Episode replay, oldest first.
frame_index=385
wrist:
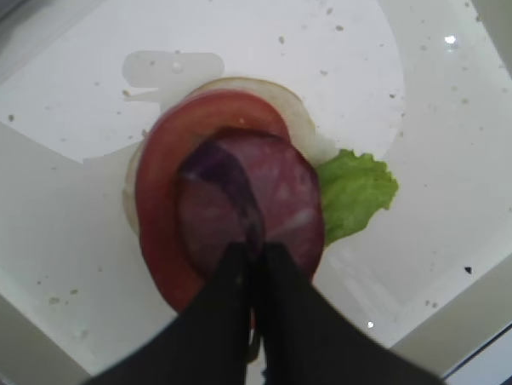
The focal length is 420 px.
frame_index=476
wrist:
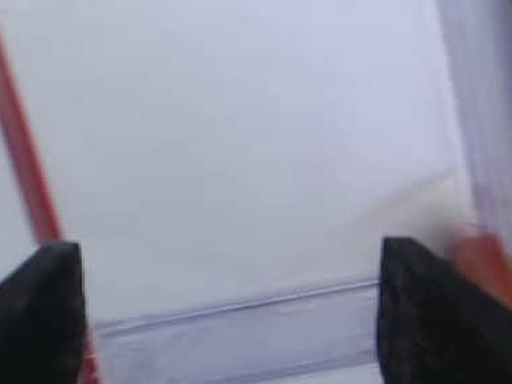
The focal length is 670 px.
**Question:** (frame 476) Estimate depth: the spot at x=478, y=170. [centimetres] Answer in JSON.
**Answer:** {"value_cm": 25.4}

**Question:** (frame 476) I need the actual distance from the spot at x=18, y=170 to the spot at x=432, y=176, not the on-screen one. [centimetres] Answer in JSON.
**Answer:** {"value_cm": 15.5}

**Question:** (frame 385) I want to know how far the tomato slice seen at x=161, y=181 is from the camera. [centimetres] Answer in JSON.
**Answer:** {"value_cm": 14.9}

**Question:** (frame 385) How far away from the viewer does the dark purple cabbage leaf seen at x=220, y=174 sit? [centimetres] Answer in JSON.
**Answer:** {"value_cm": 13.7}

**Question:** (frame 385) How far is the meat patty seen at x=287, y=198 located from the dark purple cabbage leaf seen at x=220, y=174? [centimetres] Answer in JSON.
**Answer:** {"value_cm": 2.6}

